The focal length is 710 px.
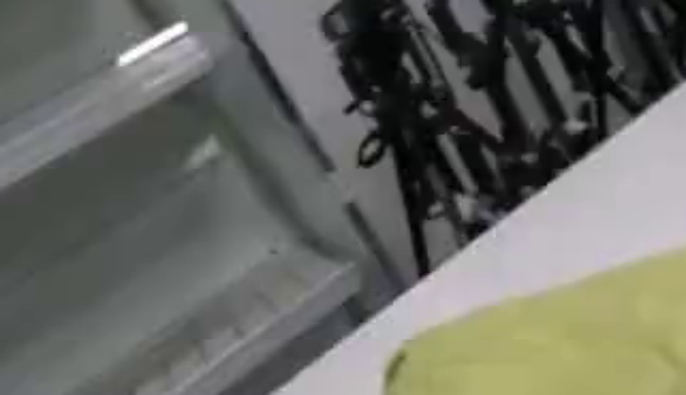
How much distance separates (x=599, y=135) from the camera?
4.400 ft

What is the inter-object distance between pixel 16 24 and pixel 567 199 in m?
1.077

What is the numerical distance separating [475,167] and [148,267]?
620 mm

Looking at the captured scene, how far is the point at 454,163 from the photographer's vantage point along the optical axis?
3.746 ft

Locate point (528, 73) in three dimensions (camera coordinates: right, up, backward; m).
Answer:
(0.338, 0.225, -1.262)

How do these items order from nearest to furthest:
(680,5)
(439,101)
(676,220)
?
(676,220) < (439,101) < (680,5)

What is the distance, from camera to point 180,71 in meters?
0.987

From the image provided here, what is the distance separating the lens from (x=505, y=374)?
1.170 feet

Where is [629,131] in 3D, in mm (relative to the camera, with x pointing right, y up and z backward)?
(276, 66, -653)

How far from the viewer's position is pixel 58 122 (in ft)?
3.123

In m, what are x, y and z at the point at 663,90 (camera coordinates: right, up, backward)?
(0.638, 0.217, -1.340)

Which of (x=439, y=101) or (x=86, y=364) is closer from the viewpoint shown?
(x=439, y=101)

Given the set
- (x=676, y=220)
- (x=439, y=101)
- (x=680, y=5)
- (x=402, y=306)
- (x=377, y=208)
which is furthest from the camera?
(x=377, y=208)

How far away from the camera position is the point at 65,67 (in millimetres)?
1345

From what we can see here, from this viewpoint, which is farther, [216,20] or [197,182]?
[197,182]

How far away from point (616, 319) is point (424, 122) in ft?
2.655

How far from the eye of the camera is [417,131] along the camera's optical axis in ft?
3.769

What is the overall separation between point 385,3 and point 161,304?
0.667m

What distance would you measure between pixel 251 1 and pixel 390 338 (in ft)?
3.836

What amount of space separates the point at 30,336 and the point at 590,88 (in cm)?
113.1

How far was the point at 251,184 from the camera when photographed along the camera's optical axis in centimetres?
136.1

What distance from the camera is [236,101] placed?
1074 millimetres

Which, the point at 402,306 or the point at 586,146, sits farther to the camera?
the point at 586,146
